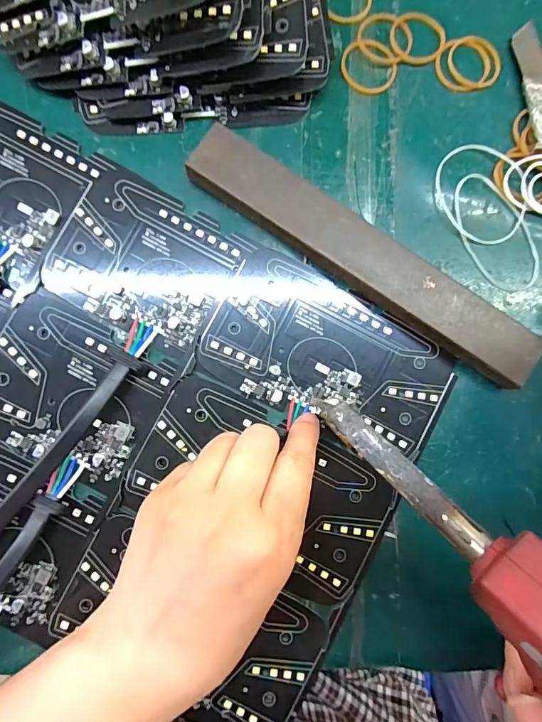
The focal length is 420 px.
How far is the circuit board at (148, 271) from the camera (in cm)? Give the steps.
Edge pixels: (67, 225), (212, 311)
Real span ~ 9.2 cm
Span in the image = sqrt((212 - 67)**2 + (311 - 225)**2) = 169 px
Depth = focal length * real span / span in the image = 420 * 9.2 / 169 = 22.9 cm
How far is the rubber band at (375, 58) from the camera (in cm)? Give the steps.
Edge pixels: (339, 66), (398, 66)
Real span ~ 3.4 cm
Span in the image = 398 - 339 = 59 px
Depth = focal length * real span / span in the image = 420 * 3.4 / 59 = 24.2 cm
